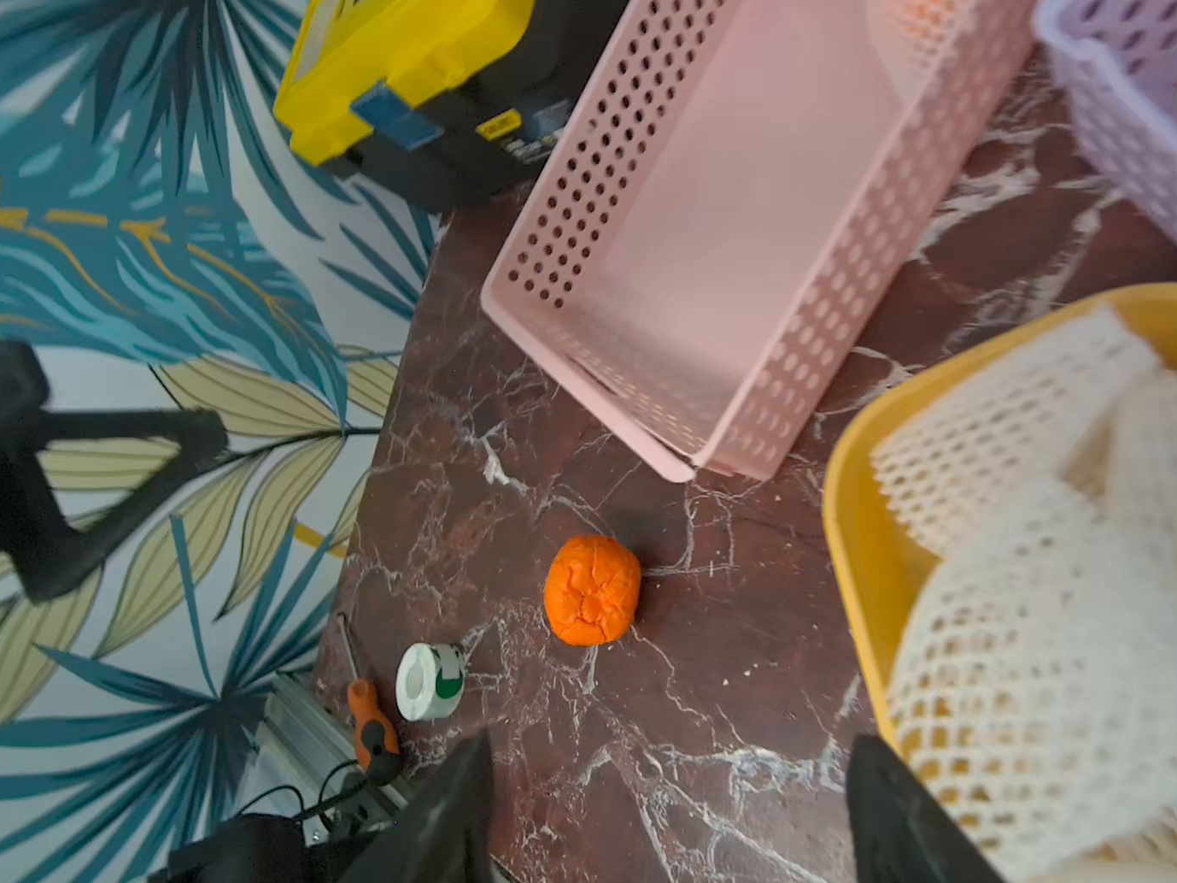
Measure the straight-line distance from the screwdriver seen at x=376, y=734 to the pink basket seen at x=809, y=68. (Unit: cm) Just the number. 59
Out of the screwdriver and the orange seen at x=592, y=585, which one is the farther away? screwdriver
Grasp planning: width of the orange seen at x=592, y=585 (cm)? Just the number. 6
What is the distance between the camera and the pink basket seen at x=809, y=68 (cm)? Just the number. 40
